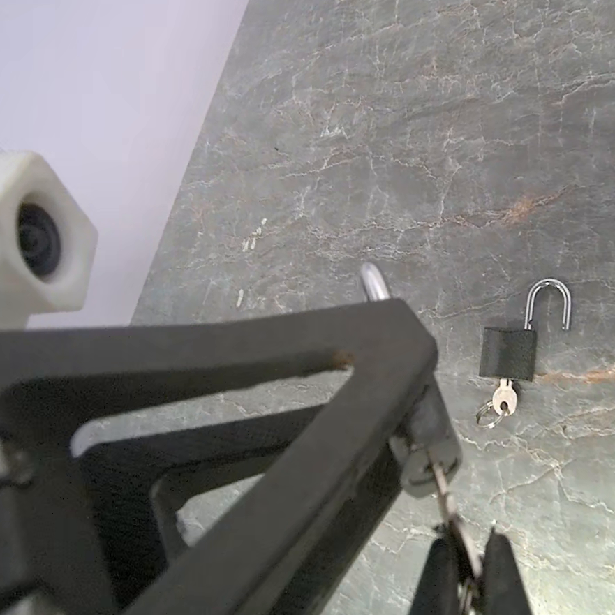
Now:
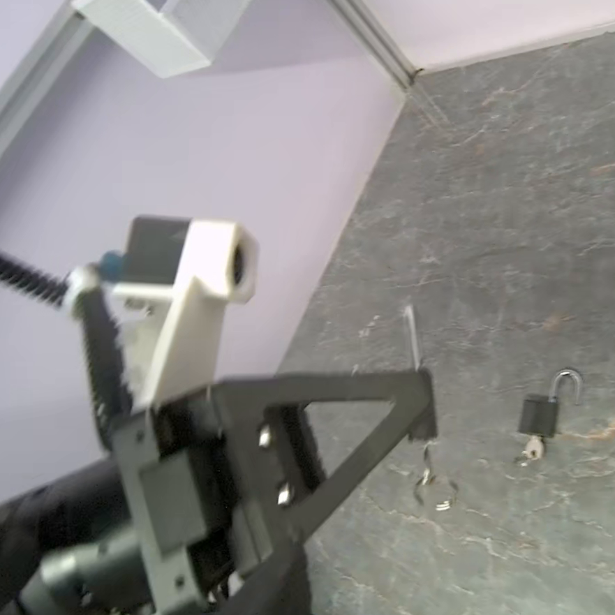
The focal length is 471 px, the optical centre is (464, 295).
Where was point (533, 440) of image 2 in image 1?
[502, 386]
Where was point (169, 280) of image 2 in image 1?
moved
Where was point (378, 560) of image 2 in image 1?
hidden
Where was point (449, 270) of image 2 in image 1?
[363, 145]
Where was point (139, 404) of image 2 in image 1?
moved
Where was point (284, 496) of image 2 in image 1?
moved
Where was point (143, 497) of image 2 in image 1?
moved
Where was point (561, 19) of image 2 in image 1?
out of view
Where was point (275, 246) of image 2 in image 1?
[108, 128]
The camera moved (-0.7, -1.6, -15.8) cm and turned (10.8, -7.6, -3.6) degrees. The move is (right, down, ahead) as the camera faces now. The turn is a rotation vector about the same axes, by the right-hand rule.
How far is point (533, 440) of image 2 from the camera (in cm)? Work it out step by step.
Same point in image 1: (502, 386)
Lens distortion: small, but non-square pixels can throw off triangulation
Depth ≈ 41.9 cm
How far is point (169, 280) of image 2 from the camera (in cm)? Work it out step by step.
Same point in image 1: it moved, so can't triangulate
Depth ≈ 19.9 cm
